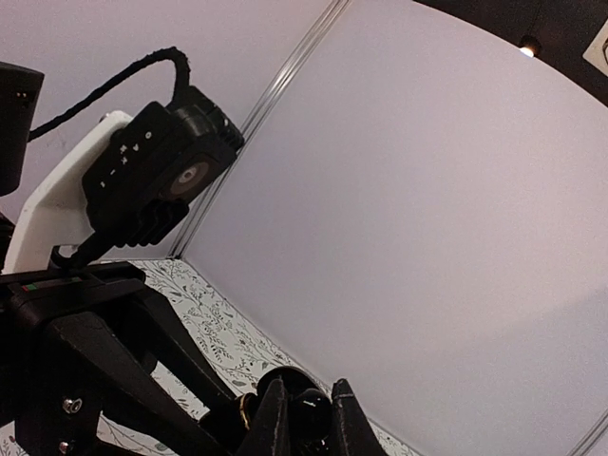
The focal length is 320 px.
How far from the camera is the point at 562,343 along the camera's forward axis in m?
0.525

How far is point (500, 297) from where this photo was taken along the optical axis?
1.934ft

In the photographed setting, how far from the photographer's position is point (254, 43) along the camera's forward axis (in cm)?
66.0

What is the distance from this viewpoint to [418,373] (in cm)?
63.4

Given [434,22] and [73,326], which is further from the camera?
[434,22]

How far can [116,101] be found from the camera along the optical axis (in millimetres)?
483

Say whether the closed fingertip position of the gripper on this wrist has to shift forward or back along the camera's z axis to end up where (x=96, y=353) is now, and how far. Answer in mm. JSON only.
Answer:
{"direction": "back", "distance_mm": 20}

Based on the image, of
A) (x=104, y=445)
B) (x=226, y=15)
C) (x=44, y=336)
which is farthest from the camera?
(x=226, y=15)

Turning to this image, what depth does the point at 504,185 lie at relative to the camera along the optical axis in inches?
23.68

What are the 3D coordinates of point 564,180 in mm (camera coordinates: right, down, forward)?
(570, -98, 549)

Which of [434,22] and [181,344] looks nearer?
[181,344]

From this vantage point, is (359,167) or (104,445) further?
(359,167)

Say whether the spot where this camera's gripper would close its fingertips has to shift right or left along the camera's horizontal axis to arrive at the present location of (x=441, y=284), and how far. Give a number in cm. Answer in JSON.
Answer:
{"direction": "right", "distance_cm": 28.6}

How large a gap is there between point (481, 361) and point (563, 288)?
0.244 m

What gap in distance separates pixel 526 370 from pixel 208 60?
0.957m

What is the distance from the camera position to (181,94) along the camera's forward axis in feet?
0.288

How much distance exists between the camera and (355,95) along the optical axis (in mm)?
732

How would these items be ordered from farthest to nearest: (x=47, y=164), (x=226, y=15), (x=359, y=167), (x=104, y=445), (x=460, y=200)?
(x=359, y=167)
(x=460, y=200)
(x=226, y=15)
(x=47, y=164)
(x=104, y=445)

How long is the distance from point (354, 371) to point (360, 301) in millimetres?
167

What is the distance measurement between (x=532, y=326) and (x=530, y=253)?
0.523 ft

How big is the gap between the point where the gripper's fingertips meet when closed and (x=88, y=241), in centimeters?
9.0

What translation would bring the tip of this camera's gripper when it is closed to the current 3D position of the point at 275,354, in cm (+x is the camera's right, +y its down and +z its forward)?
(-6.9, 23.6, 59.2)

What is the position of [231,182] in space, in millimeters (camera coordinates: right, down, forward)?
(-194, -113, 832)

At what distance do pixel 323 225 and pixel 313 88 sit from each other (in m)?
0.349

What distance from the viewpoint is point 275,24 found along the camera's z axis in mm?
666

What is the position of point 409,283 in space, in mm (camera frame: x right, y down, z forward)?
(223, 123, 661)

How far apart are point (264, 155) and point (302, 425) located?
30.57 inches
